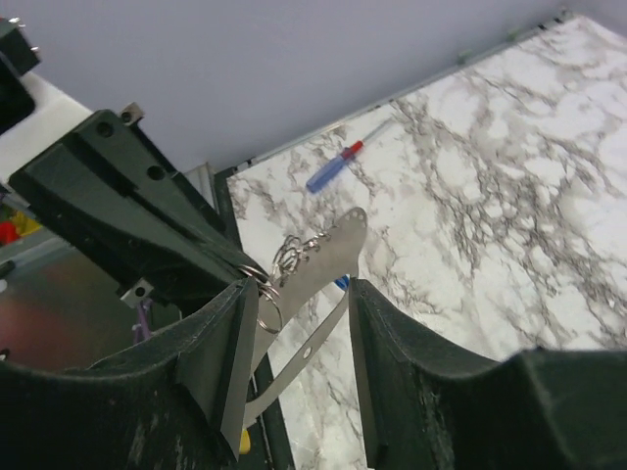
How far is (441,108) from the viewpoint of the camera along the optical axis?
25.83 inches

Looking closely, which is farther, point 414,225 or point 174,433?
point 414,225

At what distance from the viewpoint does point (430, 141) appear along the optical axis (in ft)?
2.049

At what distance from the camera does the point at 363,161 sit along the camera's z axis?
25.34 inches

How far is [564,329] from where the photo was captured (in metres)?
0.423

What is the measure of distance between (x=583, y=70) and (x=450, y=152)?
10.12 inches

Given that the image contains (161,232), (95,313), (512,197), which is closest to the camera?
(161,232)

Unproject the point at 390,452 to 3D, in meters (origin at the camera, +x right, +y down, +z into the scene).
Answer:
(0.015, 0.044, 0.077)

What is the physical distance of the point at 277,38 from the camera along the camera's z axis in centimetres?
61.4

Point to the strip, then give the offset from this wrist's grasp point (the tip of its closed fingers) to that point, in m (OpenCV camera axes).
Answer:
[317,264], offset (0.007, -0.005, 0.055)

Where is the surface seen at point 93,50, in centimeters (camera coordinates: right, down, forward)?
(-32.2, -27.0, 54.7)

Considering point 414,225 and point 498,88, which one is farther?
point 498,88

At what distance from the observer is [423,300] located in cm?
48.9

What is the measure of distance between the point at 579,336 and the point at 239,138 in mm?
620

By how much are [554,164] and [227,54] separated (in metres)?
0.519

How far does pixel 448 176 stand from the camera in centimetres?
57.7

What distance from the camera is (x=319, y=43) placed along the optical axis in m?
0.642

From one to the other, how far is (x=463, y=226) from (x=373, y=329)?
471 millimetres

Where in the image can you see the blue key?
(340,284)
